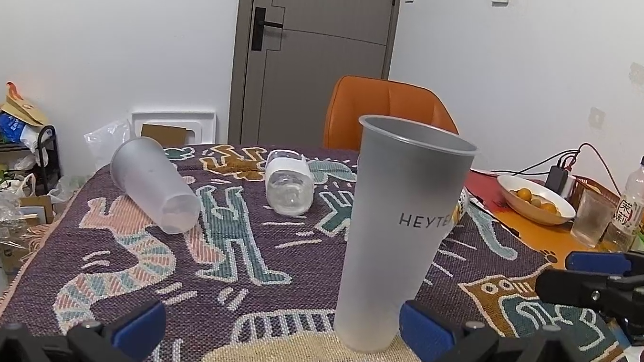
### which direction does the plastic bottle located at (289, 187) need to be dragged to reach the frosted cup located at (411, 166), right or left?
right

### What horizontal direction, left or right, takes the patterned cloth located at (247, 286) to the frosted cup in this picture?
right

### Is the plastic bottle over 12 cm across? (Y/N)
N

### To place the patterned cloth located at (247, 286) at the frosted cup, would a person move it down or up in the picture?
up

